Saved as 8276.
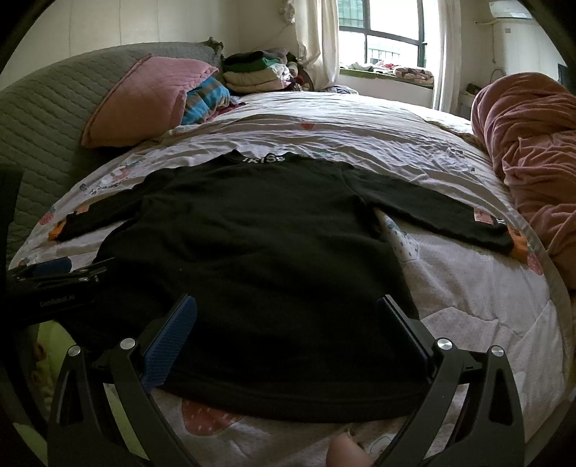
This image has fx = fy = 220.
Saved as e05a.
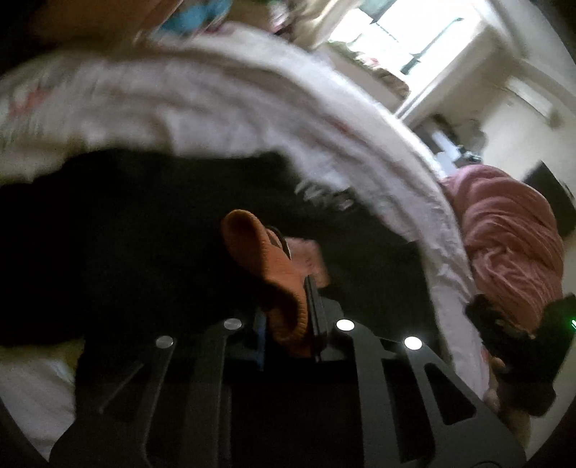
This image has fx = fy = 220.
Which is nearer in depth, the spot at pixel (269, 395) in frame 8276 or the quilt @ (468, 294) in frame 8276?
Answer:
The spot at pixel (269, 395) in frame 8276.
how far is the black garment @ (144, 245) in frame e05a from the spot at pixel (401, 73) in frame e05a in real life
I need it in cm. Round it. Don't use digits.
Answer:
Three hundred eighty-nine centimetres.
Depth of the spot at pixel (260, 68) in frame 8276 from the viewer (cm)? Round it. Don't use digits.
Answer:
One hundred forty-five centimetres.
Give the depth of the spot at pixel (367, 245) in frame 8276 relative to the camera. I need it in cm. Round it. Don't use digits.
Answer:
Twenty-six centimetres.
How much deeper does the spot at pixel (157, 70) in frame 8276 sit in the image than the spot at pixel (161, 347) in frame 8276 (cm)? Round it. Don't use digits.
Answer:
Sixty centimetres.
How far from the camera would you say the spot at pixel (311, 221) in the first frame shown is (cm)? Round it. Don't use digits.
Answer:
Thirty-one centimetres.
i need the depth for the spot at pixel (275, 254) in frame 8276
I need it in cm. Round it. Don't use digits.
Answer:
Twenty-five centimetres.
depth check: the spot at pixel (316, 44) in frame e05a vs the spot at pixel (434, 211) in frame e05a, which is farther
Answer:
The spot at pixel (316, 44) in frame e05a.
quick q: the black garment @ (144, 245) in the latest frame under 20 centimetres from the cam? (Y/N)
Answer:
Y.
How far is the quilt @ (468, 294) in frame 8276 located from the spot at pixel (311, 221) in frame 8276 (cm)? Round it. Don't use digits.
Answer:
Twenty-four centimetres.
